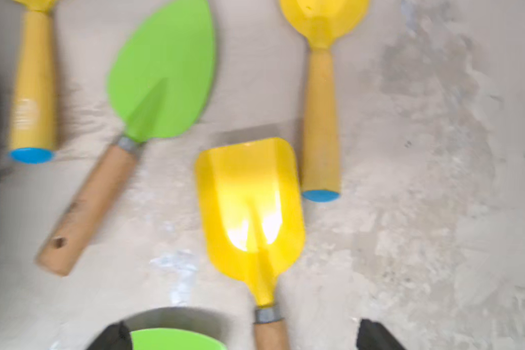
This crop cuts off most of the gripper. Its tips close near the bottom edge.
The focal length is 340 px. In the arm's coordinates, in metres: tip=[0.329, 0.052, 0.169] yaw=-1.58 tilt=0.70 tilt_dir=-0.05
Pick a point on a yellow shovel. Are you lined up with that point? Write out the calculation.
Yellow shovel: pixel (251, 214)
Spot straight below the gripper: (233, 282)
Gap right in the picture ≈ 0.011 m
Gap up in the picture ≈ 0.044 m
Picture right, in the arm's axes = (cos(yaw), sin(yaw)) = (cos(-1.58), sin(-1.58)) = (-0.009, -1.000)
Picture up, in the arm's axes = (-sin(yaw), cos(yaw)) = (1.000, -0.009)
Move = gap right × picture right + gap up × picture up = 0.011 × (-0.009, -1.000) + 0.044 × (1.000, -0.009) = (0.044, -0.011) m
Target = tip + move = (0.329, 0.052) + (0.044, -0.011) = (0.373, 0.041) m
Length of the move = √(0.044² + (-0.011)²) = 0.045 m
Lined up (within 0.02 m)? 0.045 ≥ 0.02, so no
